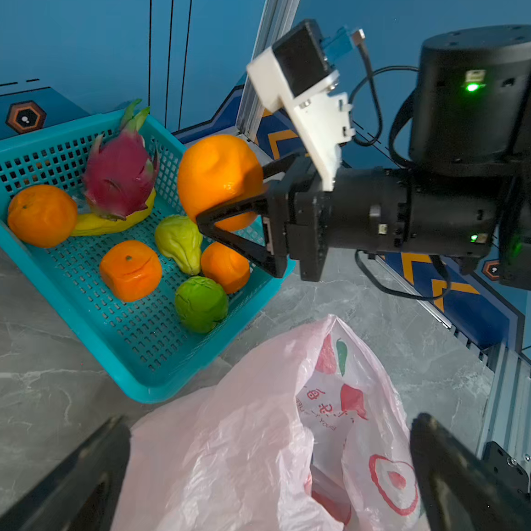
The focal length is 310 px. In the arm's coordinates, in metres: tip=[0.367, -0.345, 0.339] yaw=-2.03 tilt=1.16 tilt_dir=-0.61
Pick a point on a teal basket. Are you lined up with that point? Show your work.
Teal basket: at (147, 394)
Spot straight below the gripper: (196, 480)
Gap right in the picture ≈ -0.044 m
Gap up in the picture ≈ 0.068 m
Picture right, in the arm's axes = (cos(yaw), sin(yaw)) = (cos(-2.03), sin(-2.03)) = (-0.443, -0.896)
Picture up, in the arm's axes = (-sin(yaw), cos(yaw)) = (0.896, -0.443)
Move = gap right × picture right + gap up × picture up = -0.044 × (-0.443, -0.896) + 0.068 × (0.896, -0.443) = (0.080, 0.009) m
Target = tip + move = (0.367, -0.345) + (0.080, 0.009) = (0.447, -0.336) m
Distance to move = √(0.080² + 0.009²) = 0.081 m
Lined up (within 0.02 m)? 0.081 ≥ 0.02, so no
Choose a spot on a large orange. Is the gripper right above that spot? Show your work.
Large orange: at (214, 172)
Spot straight below the gripper: (196, 480)
Gap right in the picture ≈ -0.026 m (measured parallel to the ground, though from here the point appears right of the landing spot)
Gap up in the picture ≈ 0.174 m
Picture right, in the arm's axes = (cos(yaw), sin(yaw)) = (cos(-2.03), sin(-2.03)) = (-0.443, -0.896)
Picture up, in the arm's axes = (-sin(yaw), cos(yaw)) = (0.896, -0.443)
Move = gap right × picture right + gap up × picture up = -0.026 × (-0.443, -0.896) + 0.174 × (0.896, -0.443) = (0.167, -0.054) m
Target = tip + move = (0.367, -0.345) + (0.167, -0.054) = (0.534, -0.399) m
Distance to move = √(0.167² + (-0.054)²) = 0.176 m
Lined up (within 0.02 m)? 0.176 ≥ 0.02, so no
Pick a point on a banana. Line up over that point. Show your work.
Banana: at (99, 225)
Spot straight below the gripper: (196, 480)
Gap right in the picture ≈ -0.159 m
Gap up in the picture ≈ 0.293 m
Picture right, in the arm's axes = (cos(yaw), sin(yaw)) = (cos(-2.03), sin(-2.03)) = (-0.443, -0.896)
Picture up, in the arm's axes = (-sin(yaw), cos(yaw)) = (0.896, -0.443)
Move = gap right × picture right + gap up × picture up = -0.159 × (-0.443, -0.896) + 0.293 × (0.896, -0.443) = (0.333, 0.013) m
Target = tip + move = (0.367, -0.345) + (0.333, 0.013) = (0.700, -0.332) m
Distance to move = √(0.333² + 0.013²) = 0.333 m
Lined up to begin with (within 0.02 m)? 0.333 ≥ 0.02, so no
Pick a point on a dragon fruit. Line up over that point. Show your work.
Dragon fruit: at (120, 177)
Spot straight below the gripper: (196, 480)
Gap right in the picture ≈ -0.131 m
Gap up in the picture ≈ 0.309 m
Picture right, in the arm's axes = (cos(yaw), sin(yaw)) = (cos(-2.03), sin(-2.03)) = (-0.443, -0.896)
Picture up, in the arm's axes = (-sin(yaw), cos(yaw)) = (0.896, -0.443)
Move = gap right × picture right + gap up × picture up = -0.131 × (-0.443, -0.896) + 0.309 × (0.896, -0.443) = (0.335, -0.020) m
Target = tip + move = (0.367, -0.345) + (0.335, -0.020) = (0.702, -0.365) m
Distance to move = √(0.335² + (-0.020)²) = 0.336 m
Lined up to begin with (within 0.02 m)? 0.336 ≥ 0.02, so no
